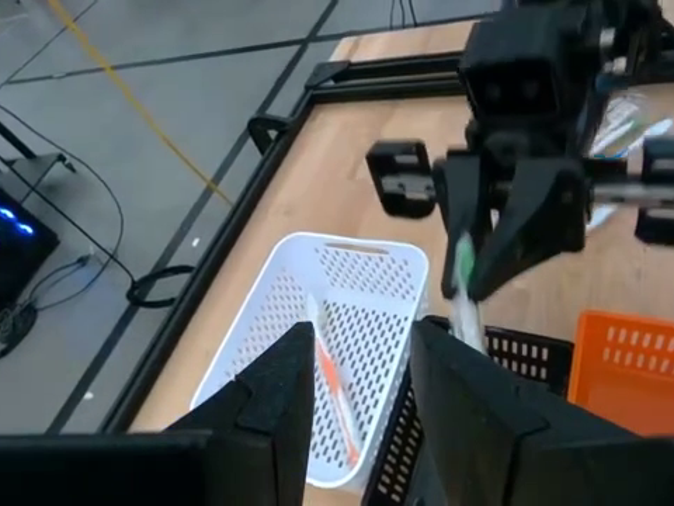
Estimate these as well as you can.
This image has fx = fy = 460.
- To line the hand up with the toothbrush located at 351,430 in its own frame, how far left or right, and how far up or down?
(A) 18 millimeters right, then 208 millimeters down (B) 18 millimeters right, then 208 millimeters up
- (A) 18 millimeters right, then 208 millimeters down
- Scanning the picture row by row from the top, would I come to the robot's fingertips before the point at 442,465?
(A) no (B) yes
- (B) yes
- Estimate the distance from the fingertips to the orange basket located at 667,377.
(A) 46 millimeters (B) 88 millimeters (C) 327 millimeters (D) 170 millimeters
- (C) 327 millimeters
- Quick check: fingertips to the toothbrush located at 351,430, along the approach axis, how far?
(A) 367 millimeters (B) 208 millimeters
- (B) 208 millimeters
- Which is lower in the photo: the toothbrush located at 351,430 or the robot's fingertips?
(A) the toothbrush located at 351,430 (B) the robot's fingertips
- (A) the toothbrush located at 351,430
